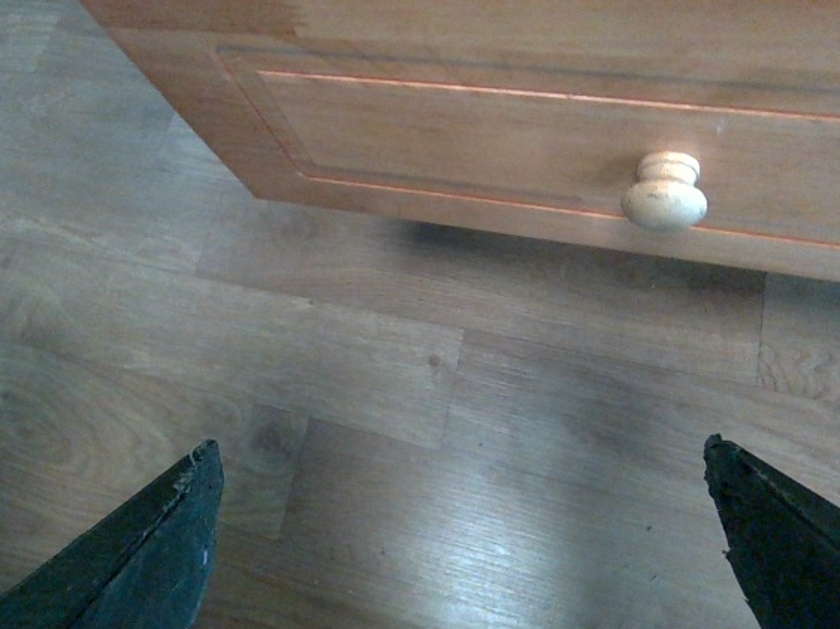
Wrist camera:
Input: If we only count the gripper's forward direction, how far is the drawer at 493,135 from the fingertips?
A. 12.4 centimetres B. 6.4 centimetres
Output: A
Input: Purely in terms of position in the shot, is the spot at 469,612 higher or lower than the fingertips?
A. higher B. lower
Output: B
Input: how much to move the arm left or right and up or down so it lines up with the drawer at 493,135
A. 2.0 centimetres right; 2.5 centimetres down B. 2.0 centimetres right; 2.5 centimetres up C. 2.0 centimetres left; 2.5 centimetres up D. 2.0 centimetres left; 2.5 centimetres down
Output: B
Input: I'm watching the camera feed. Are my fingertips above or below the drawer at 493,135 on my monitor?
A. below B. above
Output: A
